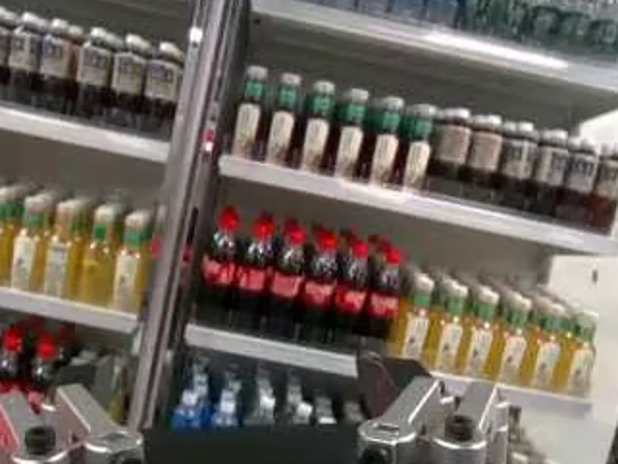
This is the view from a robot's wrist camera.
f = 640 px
### closest to cam between the spot at (399,268) and the spot at (214,106)?
The spot at (214,106)

### How much distance separates the camera from the spot at (520,374)?
1.41 meters

### Depth estimate for the spot at (540,339), please.
1.41 meters

### The spot at (480,291) is how far from the camera?
1.42 meters

### Measure the spot at (214,106) to the spot at (399,27), straight line.
0.44 meters

### How far away from the viewer does the spot at (62,297) sit?
1.30 meters

### How far away from the viewer does the spot at (399,27) sit?
1.36 meters

